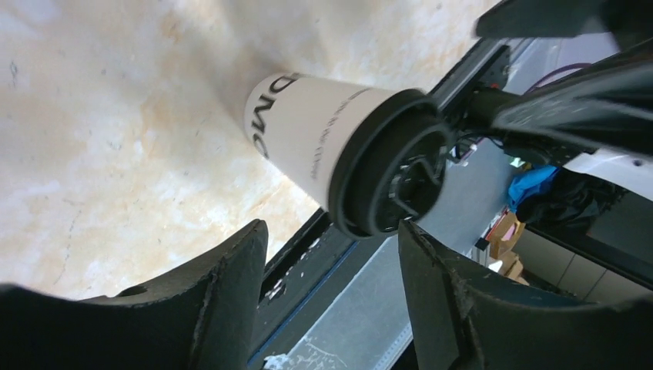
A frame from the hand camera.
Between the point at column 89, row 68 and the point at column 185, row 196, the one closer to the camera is the point at column 89, row 68.
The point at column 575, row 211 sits 77 centimeters from the camera.
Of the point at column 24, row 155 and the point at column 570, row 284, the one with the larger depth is the point at column 570, row 284.
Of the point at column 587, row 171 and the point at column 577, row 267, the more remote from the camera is the point at column 577, row 267.
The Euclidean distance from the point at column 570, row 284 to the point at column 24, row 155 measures 497 centimeters.
